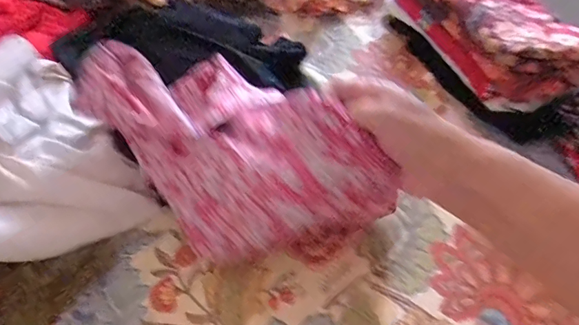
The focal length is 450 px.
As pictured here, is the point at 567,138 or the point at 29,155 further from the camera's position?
the point at 567,138

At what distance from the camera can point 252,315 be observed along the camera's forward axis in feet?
1.444

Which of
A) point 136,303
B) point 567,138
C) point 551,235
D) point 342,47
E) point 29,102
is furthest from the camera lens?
point 342,47

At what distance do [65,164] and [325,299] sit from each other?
0.296 metres

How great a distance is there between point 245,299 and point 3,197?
24.4 cm

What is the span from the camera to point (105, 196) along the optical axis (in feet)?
1.523

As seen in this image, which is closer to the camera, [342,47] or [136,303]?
[136,303]

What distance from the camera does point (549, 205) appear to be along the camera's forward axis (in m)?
0.330

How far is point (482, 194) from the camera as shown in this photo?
1.118 ft

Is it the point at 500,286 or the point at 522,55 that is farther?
the point at 522,55

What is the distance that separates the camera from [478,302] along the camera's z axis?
1.508ft

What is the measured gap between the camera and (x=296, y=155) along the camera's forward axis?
1.212 ft

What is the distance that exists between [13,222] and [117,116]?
5.33 inches

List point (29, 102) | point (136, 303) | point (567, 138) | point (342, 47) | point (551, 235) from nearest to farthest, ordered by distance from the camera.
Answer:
1. point (551, 235)
2. point (136, 303)
3. point (29, 102)
4. point (567, 138)
5. point (342, 47)

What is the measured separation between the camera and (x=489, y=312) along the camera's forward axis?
454 millimetres

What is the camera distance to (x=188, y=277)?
45.6 centimetres

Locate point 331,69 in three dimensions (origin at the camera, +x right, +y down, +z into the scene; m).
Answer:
(0.064, -0.141, 0.682)

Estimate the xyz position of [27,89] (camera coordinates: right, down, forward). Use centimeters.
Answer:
(-29.0, -8.1, 49.8)

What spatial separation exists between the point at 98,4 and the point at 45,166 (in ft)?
1.000

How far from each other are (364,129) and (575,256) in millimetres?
175

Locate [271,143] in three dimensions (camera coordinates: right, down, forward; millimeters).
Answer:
(-16, -16, 388)

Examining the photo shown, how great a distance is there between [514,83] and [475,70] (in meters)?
0.051

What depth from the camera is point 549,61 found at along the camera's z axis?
1.780ft
